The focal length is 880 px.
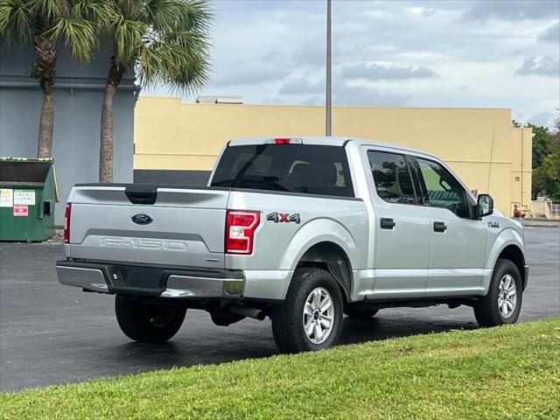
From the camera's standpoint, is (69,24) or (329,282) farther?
(69,24)

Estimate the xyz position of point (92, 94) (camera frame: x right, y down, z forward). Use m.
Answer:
(-5.58, -3.45, 26.03)

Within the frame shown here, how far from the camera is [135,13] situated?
79.2ft

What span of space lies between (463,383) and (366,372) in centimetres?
70

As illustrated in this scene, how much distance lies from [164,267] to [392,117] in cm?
4514

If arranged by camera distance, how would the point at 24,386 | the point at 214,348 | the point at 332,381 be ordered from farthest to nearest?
the point at 214,348, the point at 24,386, the point at 332,381

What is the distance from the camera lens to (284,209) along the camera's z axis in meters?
7.39

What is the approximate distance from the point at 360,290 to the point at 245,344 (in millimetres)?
1503

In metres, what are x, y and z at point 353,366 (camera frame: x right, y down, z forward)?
(0.54, 1.14, 6.37)

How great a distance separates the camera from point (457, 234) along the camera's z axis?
31.3ft

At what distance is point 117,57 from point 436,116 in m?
31.5

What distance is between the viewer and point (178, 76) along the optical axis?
2444 cm

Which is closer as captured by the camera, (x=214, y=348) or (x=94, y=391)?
(x=94, y=391)

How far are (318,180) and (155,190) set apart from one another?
1.90 metres

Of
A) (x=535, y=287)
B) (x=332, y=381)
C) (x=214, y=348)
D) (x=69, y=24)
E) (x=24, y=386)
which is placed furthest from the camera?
(x=69, y=24)

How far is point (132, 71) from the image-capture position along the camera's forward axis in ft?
84.4

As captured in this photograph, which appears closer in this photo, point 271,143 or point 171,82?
point 271,143

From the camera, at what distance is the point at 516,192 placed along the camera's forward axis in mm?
58906

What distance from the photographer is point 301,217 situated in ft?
24.8

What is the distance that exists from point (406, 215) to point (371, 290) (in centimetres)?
91

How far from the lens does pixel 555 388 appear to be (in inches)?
221

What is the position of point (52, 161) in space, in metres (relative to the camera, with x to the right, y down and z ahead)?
(-5.70, -1.21, 21.91)

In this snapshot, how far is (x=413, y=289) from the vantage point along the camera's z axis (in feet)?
29.6
